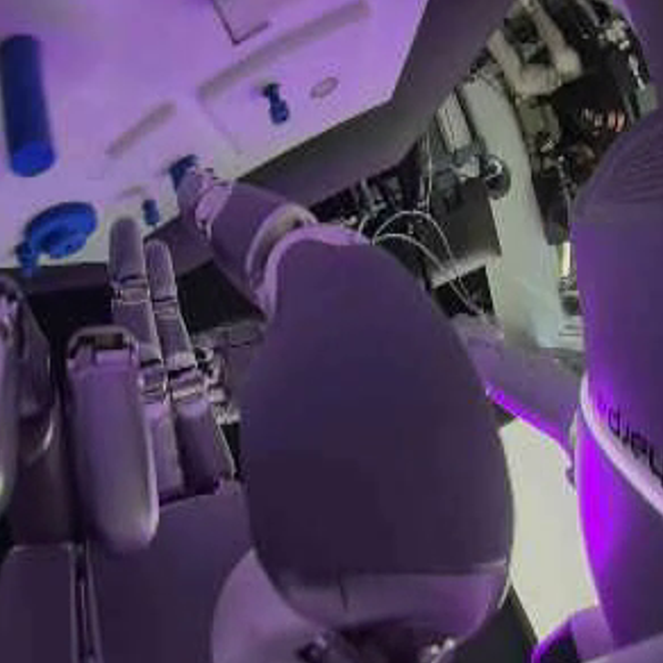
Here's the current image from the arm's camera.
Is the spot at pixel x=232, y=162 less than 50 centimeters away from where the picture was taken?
yep
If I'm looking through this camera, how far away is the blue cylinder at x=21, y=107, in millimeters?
approx. 47 millimeters
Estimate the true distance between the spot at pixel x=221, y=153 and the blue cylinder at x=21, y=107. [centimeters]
approx. 19.3 centimeters
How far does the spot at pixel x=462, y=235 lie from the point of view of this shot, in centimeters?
approx. 148.9 centimeters
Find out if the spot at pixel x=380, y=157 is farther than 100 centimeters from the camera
nope
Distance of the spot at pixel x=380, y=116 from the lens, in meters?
approx. 0.344 meters
